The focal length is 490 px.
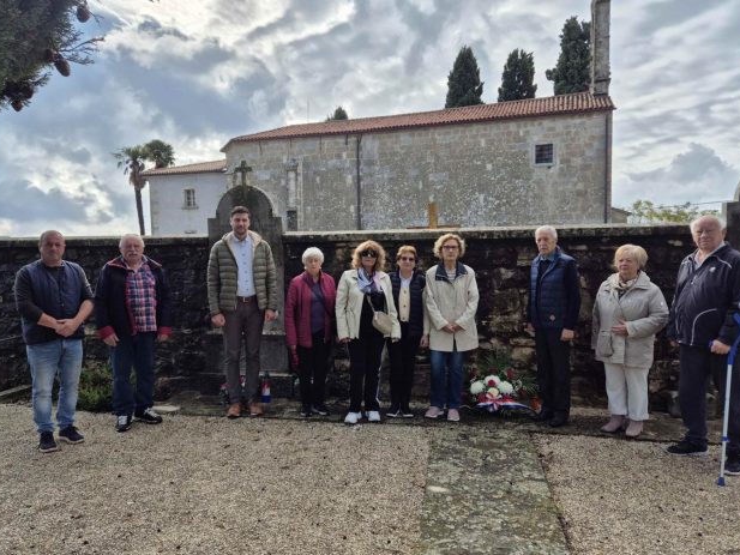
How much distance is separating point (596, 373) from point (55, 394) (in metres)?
6.14

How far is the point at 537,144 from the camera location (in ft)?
66.9

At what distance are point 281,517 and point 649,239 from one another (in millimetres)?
4397

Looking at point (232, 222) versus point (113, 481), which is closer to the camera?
point (113, 481)

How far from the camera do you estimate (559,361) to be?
14.9 ft

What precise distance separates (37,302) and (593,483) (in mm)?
4544

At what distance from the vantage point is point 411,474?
351 cm

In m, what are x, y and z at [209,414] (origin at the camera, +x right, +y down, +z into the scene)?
(-1.65, 1.40, 4.99)

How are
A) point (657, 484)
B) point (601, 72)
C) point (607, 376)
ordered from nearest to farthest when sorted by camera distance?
1. point (657, 484)
2. point (607, 376)
3. point (601, 72)

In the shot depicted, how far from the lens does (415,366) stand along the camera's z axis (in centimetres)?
554

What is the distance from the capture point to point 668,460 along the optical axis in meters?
3.75

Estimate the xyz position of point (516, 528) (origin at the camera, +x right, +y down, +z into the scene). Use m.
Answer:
(0.85, 1.45, 2.84)

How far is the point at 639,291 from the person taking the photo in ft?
13.9

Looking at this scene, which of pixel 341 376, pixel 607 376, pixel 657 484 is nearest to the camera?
pixel 657 484

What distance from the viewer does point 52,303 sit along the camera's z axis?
13.6ft

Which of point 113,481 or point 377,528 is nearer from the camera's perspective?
point 377,528

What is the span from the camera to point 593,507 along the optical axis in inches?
120

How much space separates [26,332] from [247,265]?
6.35 ft

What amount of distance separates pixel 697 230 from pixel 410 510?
3.02m

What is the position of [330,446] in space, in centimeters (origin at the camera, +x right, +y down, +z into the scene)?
(-33, 140, 405)

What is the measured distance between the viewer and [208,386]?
585 centimetres

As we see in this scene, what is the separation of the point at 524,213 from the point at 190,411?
60.9ft

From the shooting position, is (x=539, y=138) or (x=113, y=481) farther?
(x=539, y=138)
